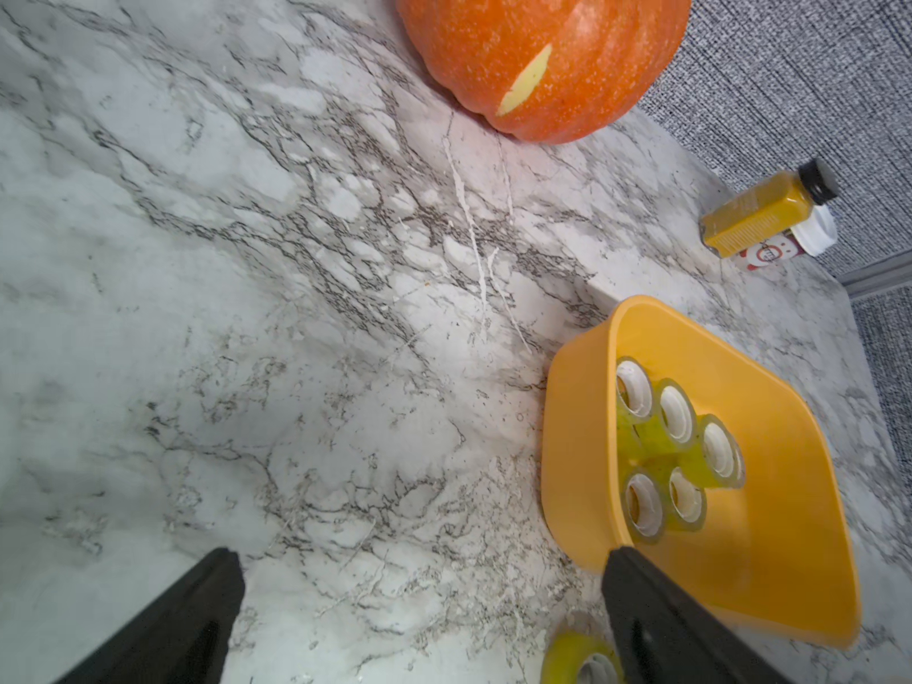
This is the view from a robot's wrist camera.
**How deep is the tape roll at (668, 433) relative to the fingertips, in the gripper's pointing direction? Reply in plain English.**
Around 13.5 centimeters forward.

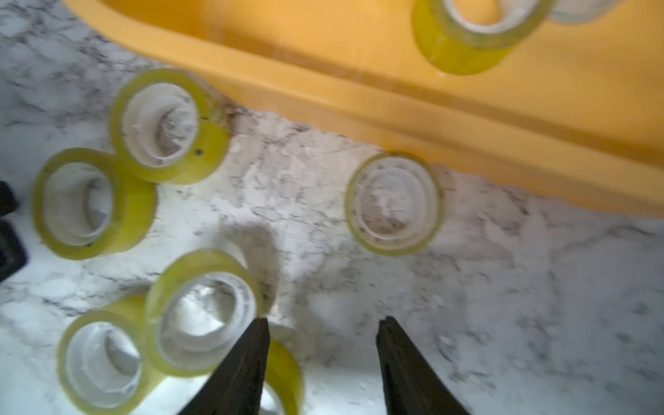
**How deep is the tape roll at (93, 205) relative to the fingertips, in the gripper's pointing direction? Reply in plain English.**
Around 4.7 centimeters forward.

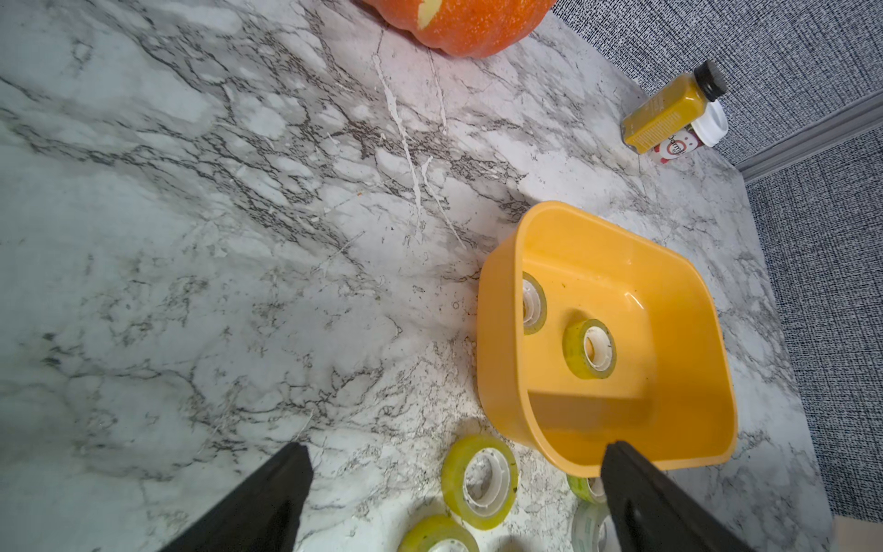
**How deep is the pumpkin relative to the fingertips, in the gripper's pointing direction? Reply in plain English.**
Around 22.3 centimeters forward.

